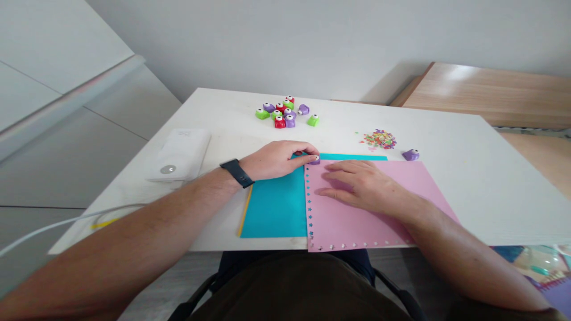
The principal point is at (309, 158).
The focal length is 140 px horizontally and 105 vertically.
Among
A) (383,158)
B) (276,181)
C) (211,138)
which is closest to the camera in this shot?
(276,181)

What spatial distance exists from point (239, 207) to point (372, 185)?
0.227 m

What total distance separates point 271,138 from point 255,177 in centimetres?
16.9

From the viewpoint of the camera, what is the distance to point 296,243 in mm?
219

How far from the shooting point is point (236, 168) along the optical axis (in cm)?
19.1

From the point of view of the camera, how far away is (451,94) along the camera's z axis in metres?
0.799

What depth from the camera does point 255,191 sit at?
0.851 ft

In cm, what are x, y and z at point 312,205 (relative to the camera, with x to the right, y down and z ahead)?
(0.6, 11.4, 25.5)

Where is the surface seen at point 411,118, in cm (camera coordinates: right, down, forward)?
(33.6, -17.5, 45.9)

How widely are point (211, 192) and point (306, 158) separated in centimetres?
15.7

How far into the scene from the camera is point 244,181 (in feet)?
0.654

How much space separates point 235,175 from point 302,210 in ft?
0.458

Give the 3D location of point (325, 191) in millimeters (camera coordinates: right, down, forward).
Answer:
(29, 79, 250)

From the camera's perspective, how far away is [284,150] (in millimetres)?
222

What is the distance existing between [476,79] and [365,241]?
121.6 cm

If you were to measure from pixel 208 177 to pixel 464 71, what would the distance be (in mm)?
1206

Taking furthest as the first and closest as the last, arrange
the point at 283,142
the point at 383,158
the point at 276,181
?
1. the point at 383,158
2. the point at 276,181
3. the point at 283,142

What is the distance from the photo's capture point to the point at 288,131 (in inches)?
13.97

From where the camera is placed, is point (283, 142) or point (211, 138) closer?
point (283, 142)

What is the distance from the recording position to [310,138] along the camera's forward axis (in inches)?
13.78

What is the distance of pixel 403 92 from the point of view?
0.815m

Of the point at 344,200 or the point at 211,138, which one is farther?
the point at 211,138
